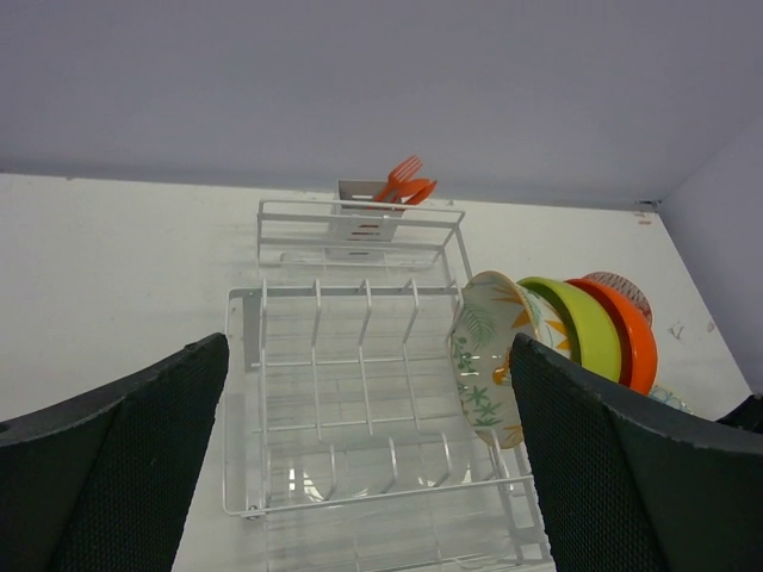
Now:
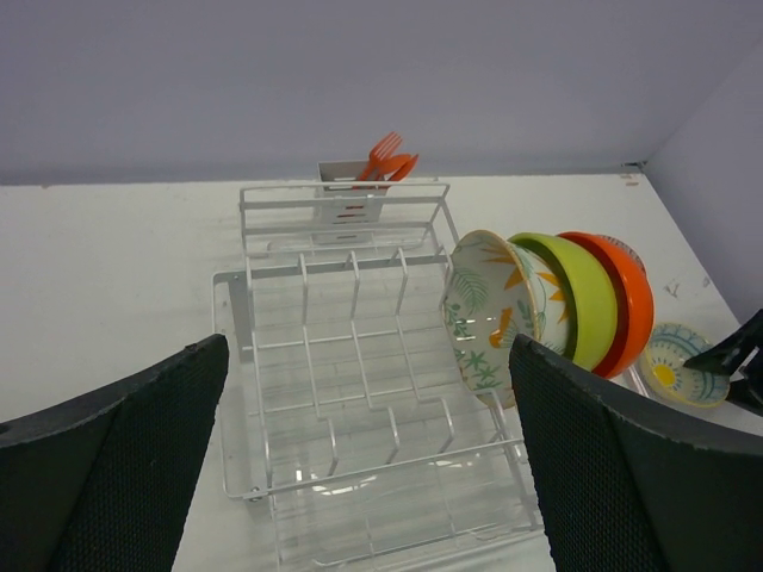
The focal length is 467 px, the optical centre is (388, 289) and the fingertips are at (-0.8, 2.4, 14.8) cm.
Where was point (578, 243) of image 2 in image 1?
[587, 291]
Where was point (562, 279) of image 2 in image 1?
[569, 326]
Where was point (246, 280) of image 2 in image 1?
[261, 299]
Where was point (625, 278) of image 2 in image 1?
[630, 329]
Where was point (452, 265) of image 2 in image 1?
[462, 299]
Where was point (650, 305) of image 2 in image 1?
[654, 358]
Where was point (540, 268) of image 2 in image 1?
[549, 316]
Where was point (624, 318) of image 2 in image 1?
[627, 371]
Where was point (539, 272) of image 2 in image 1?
[548, 320]
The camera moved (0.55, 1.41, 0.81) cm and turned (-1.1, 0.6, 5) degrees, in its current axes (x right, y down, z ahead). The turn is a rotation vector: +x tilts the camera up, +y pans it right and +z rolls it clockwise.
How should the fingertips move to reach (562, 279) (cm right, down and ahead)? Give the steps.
Match in image 1: (569, 326)
Lens distortion: small
With the camera's turn undone = (569, 326) rotated by (1.1, -0.6, -5) degrees = (565, 301)
Shift in y = 301 - 279 = 22 px
Pixels from centre = 301 - 289 = 12 px
Depth = (focal length × move down - pixels from centre × move ahead) / shift = (467 × 1.41 - 12 × 0.81) / 22 = (658.47 - 9.72) / 22 = 648.75 / 22 = 29.5 cm
Right of the camera = (x - centre x) × depth / focal length = (562 - 388) × 29.5 / 467 = 11.0 cm
Down from the camera = (y - centre y) × depth / focal length = (279 - 289) × 29.5 / 467 = -0.6 cm
Offset = (right, down, depth) - fingertips = (11.0, -0.6, 29.5) - (-0.8, 2.4, 14.8) = (11.8, -3.0, 14.7) cm
If I closed now, would that point be between the fingertips? no
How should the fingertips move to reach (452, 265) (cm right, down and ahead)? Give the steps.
Match in image 1: (462, 299)
Lens distortion: small
With the camera's turn undone = (462, 299) rotated by (1.1, -0.6, -5) degrees = (457, 284)
Shift in y = 284 - 265 = 19 px
Pixels from centre = 284 - 289 = -5 px
Depth = (focal length × move down - pixels from centre × move ahead) / shift = (467 × 1.41 - (-5) × 0.81) / 19 = (658.47 - (-4.05)) / 19 = 662.52 / 19 = 34.9 cm
Right of the camera = (x - centre x) × depth / focal length = (452 - 388) × 34.9 / 467 = 4.8 cm
Down from the camera = (y - centre y) × depth / focal length = (265 - 289) × 34.9 / 467 = -1.8 cm
Offset = (right, down, depth) - fingertips = (4.8, -1.8, 34.9) - (-0.8, 2.4, 14.8) = (5.6, -4.2, 20.1) cm
If I closed now, would that point be between the fingertips? no
